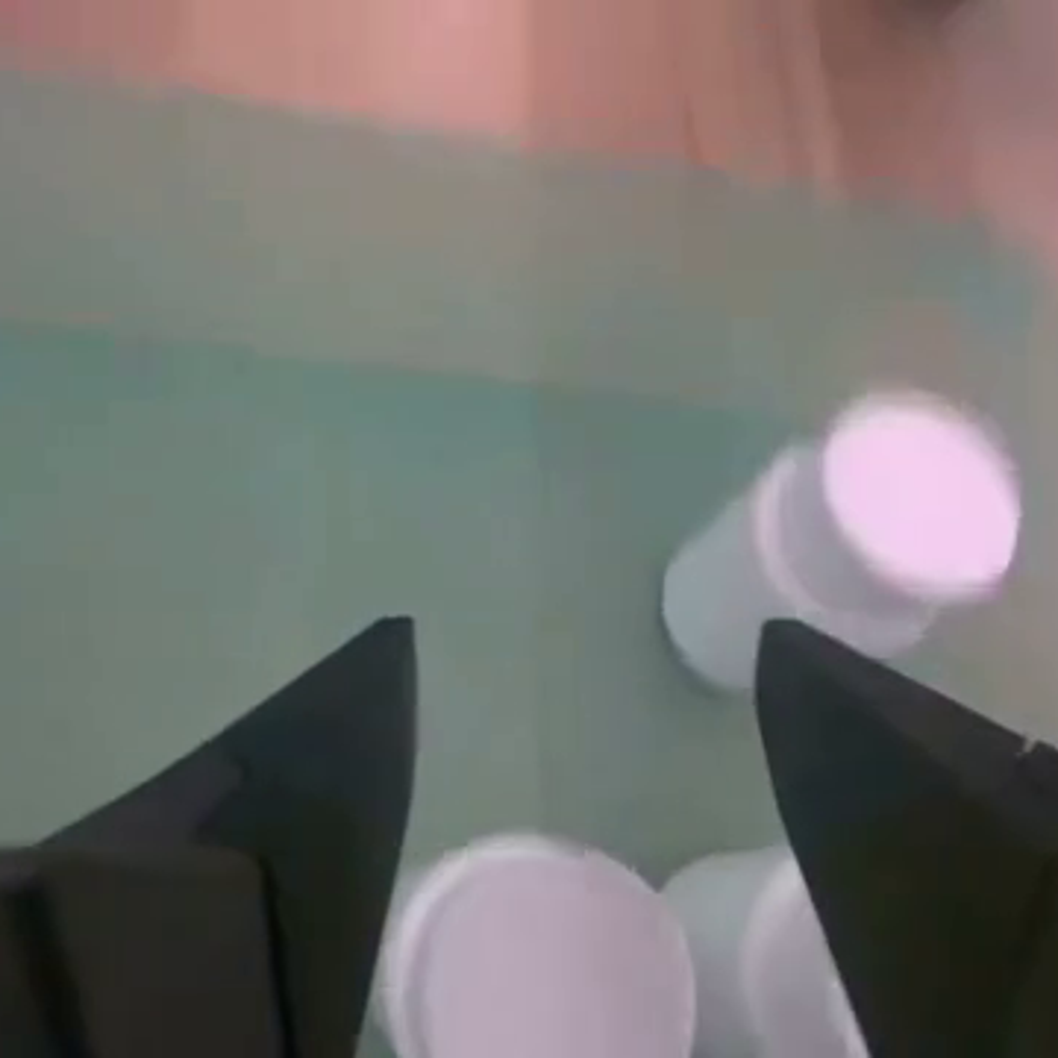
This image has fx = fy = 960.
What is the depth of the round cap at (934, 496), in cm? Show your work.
True size ≈ 3.1 cm
Endpoints: (827, 496), (1018, 496)
Apparent size = 1018 − 827 = 191 px
Distance = focal length × true size / apparent size = 960 × 3.1 / 191 = 15.6 cm
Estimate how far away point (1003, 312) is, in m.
0.268
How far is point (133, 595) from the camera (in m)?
0.192
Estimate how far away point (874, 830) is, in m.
0.081
